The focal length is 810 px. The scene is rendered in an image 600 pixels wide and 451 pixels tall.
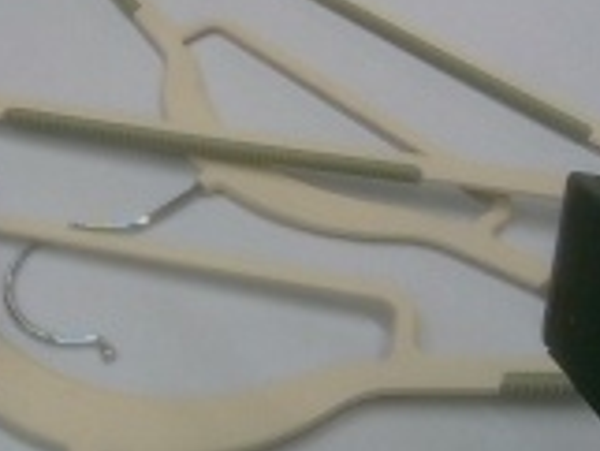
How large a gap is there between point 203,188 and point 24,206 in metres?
0.061

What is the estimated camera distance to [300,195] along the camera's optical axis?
279mm

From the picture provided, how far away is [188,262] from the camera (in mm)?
252

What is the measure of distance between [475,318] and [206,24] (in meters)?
0.175

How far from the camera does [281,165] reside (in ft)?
0.944

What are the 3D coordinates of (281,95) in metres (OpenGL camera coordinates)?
(-0.008, 0.052, -0.318)

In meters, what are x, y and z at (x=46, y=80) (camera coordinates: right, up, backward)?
(-0.102, 0.058, -0.314)

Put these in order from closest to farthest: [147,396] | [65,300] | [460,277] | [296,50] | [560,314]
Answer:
1. [560,314]
2. [147,396]
3. [65,300]
4. [460,277]
5. [296,50]

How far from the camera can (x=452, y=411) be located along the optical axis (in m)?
0.229

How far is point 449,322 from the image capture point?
0.249m

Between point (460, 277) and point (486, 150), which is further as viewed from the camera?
point (486, 150)

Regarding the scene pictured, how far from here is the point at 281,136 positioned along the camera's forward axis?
0.291 metres

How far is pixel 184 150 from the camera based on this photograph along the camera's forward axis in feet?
0.945

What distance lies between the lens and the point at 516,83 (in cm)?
33.0

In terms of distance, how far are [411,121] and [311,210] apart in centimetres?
6.5

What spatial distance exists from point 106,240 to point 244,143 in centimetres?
6.2

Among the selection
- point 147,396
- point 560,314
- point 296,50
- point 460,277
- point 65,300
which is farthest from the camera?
point 296,50

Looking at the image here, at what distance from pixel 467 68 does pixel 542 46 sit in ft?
0.140

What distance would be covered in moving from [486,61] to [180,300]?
173 millimetres

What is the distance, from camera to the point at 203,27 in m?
0.345

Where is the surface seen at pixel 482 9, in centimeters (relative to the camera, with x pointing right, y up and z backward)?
(8.2, 9.9, -37.4)

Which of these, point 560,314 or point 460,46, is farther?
point 460,46

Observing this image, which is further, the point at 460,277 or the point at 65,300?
the point at 460,277
